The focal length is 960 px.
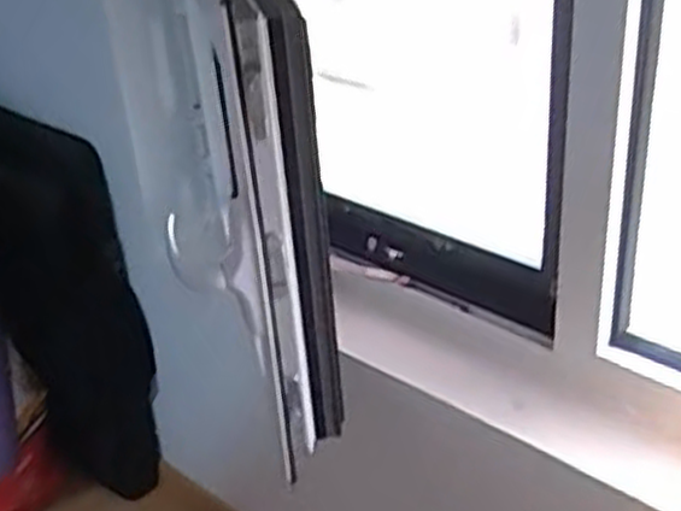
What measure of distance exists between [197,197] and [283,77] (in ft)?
1.902

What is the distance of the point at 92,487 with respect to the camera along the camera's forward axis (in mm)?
1681

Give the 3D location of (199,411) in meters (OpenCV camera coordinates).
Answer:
(-0.215, 0.238, 1.449)

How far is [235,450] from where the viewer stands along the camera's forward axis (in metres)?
1.402

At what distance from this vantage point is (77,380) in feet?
5.349

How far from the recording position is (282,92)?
2.617ft

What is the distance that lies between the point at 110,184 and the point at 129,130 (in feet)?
0.350

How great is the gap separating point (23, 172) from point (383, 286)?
26.02 inches

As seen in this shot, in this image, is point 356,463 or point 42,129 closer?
point 356,463

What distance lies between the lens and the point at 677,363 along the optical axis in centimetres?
96.6

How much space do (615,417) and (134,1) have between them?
0.872 metres

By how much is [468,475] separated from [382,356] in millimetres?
166

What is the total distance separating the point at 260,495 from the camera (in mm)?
1411

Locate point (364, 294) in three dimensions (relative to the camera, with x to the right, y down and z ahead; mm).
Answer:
(31, 50, 1218)

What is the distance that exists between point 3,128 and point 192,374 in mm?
523

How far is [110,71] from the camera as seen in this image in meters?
1.323

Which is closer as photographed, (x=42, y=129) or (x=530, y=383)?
(x=530, y=383)

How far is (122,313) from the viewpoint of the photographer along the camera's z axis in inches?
58.58

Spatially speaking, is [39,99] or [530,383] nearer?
[530,383]

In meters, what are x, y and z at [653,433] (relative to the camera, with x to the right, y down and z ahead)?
(0.313, 0.178, 0.968)

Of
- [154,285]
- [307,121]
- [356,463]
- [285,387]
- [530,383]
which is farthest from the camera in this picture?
[154,285]

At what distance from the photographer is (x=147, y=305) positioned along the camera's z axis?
1.439 m

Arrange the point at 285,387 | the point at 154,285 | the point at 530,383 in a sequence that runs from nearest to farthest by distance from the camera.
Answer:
the point at 285,387 < the point at 530,383 < the point at 154,285
